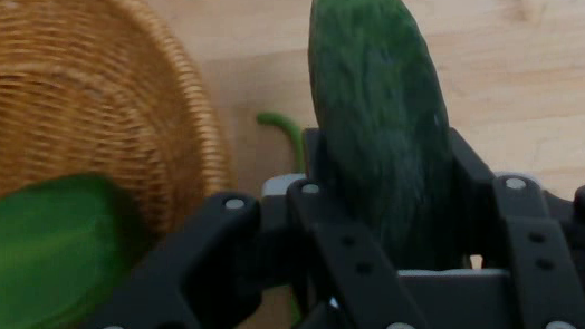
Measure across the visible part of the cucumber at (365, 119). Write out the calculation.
Physical size: about 3.1 cm
Edges: (320, 131), (443, 101)
Apparent size = sqrt((443 - 320)^2 + (131 - 101)^2) = 127 px
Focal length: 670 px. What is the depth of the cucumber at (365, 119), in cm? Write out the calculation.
Depth = focal length * physical size / apparent size = 670 * 3.1 / 127 = 16.4 cm
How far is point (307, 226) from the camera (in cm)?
12.8
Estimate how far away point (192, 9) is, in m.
0.353
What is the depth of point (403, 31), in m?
0.171
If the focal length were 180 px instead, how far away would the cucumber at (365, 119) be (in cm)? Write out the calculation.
Depth = focal length * physical size / apparent size = 180 * 3.1 / 127 = 4.4 cm
